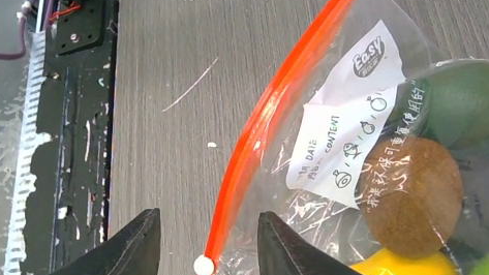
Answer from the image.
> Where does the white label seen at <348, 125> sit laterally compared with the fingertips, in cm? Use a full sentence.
The lateral shift required before the jaws line up with the white label seen at <348, 125> is 8.2 cm to the right.
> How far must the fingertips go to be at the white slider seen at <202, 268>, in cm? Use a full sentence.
The white slider seen at <202, 268> lies roughly 17.3 cm from the fingertips.
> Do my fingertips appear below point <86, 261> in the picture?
No.
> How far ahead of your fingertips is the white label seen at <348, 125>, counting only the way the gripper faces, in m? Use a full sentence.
Projected onto the approach axis, the distance from the fingertips to the white label seen at <348, 125> comes to 0.093 m.
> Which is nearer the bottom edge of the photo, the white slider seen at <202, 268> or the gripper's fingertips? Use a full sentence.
The white slider seen at <202, 268> is closer to the bottom edge than the gripper's fingertips.
